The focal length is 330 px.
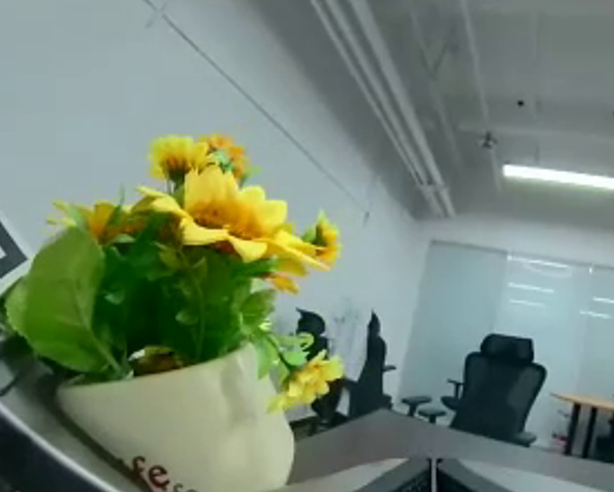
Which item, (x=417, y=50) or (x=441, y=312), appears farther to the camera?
(x=441, y=312)

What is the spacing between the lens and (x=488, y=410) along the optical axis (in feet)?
5.23

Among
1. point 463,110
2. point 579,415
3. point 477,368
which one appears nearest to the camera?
point 477,368

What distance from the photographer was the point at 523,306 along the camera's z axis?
3165 mm

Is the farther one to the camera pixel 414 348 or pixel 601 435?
pixel 414 348

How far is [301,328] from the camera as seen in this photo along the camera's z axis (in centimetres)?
244.2

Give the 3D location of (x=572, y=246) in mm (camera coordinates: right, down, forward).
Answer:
(2998, -71, 3050)

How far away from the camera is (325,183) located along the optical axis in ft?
9.00

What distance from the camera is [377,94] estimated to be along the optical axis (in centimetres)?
239.7

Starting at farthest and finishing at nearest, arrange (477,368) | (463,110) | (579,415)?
(463,110), (579,415), (477,368)

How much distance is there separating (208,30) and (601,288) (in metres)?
4.20

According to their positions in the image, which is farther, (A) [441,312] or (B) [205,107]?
(A) [441,312]

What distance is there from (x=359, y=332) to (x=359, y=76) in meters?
1.77

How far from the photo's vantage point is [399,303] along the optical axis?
12.381 ft

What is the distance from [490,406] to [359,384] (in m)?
0.79

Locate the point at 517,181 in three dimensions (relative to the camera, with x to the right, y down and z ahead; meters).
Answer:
(2.573, -0.903, 3.672)

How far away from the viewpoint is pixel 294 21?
2.23m

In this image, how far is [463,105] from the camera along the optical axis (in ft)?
10.74

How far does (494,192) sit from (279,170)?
289.1 centimetres

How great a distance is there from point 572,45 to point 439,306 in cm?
307.0

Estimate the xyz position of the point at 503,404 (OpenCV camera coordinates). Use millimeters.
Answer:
(1059, 911, 1543)

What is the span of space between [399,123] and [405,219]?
141.9cm

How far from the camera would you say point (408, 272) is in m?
3.96
